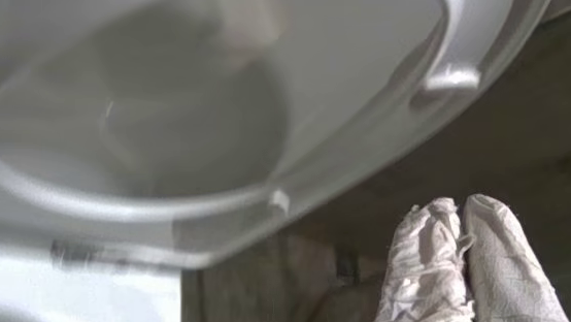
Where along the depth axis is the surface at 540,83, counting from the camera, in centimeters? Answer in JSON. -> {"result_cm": 101}
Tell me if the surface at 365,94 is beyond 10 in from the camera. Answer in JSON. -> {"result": true}
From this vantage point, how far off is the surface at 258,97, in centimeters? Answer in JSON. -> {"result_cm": 46}
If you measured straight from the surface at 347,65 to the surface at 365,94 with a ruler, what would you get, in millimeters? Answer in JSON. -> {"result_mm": 38}
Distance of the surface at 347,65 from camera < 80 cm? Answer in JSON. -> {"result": true}
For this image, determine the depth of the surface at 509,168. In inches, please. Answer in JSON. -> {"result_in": 49}
